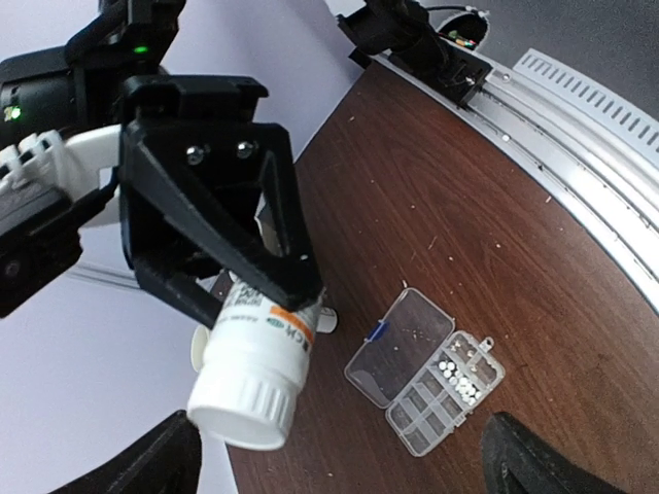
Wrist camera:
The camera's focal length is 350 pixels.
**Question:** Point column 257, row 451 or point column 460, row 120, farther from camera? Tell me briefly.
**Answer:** point column 257, row 451

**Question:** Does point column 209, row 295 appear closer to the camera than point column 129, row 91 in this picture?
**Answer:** no

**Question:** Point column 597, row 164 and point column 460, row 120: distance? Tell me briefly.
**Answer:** 17.9 cm or so.

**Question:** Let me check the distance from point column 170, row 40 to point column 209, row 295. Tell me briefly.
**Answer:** Somewhere around 16.3 cm.

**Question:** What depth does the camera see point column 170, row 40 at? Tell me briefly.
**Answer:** It's 17.0 cm away.

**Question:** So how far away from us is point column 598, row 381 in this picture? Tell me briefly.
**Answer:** Roughly 21.6 cm from the viewpoint.

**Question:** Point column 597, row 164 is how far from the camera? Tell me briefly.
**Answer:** The depth is 25.1 cm.

